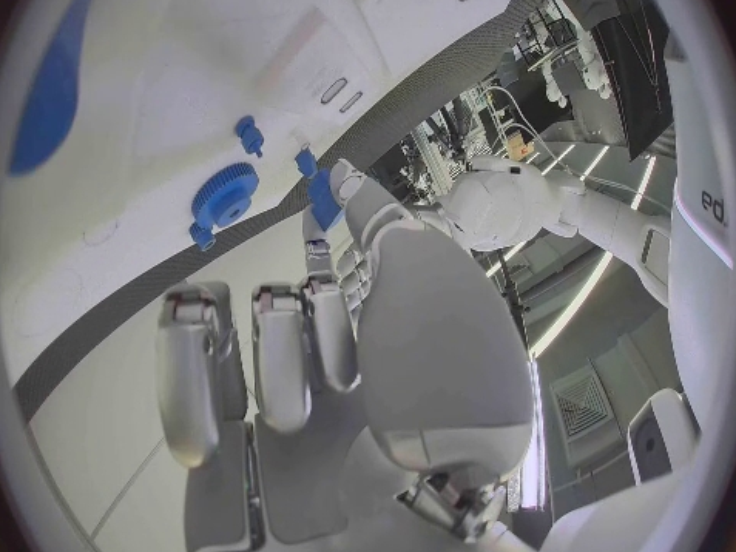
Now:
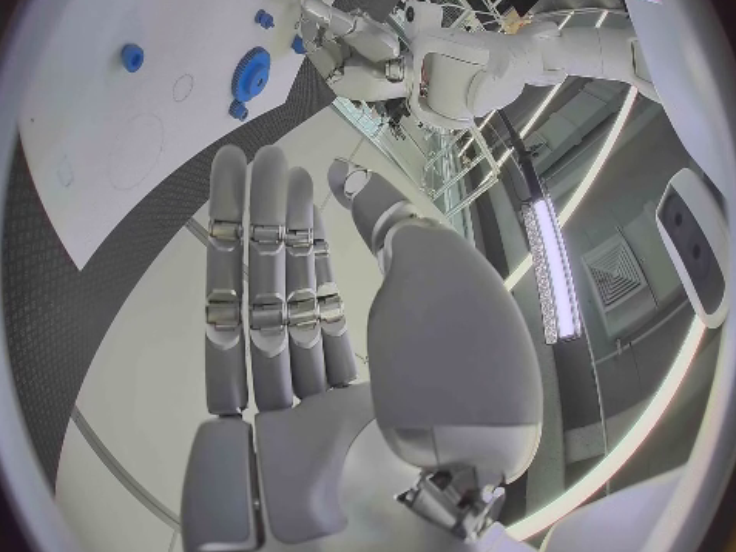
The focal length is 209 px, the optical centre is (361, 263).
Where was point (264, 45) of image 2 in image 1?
[250, 162]
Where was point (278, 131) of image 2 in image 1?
[264, 226]
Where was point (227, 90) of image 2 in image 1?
[185, 211]
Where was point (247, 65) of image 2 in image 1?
[216, 192]
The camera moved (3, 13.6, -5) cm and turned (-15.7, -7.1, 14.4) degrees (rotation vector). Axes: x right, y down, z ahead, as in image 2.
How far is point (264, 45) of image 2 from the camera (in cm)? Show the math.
Same point in image 1: (250, 162)
Lens distortion: too large to triangulate
Estimated depth ≈ 19.4 cm
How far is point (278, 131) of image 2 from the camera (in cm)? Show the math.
Same point in image 1: (264, 226)
Lens distortion: too large to triangulate
Estimated depth ≈ 45.9 cm
